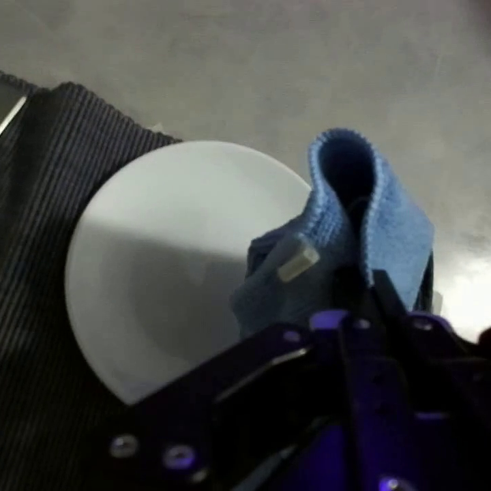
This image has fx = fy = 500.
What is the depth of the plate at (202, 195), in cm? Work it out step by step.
True span ~ 13.1 cm
Opposite edges: (106, 386), (225, 143)
Span in the image = sqrt((225 - 106)**2 + (386 - 143)**2) = 271 px
Depth = focal length * true span / span in the image = 500 * 13.1 / 271 = 24.2 cm
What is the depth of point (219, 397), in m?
0.097
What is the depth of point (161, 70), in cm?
27.6
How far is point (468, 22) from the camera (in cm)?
35.3
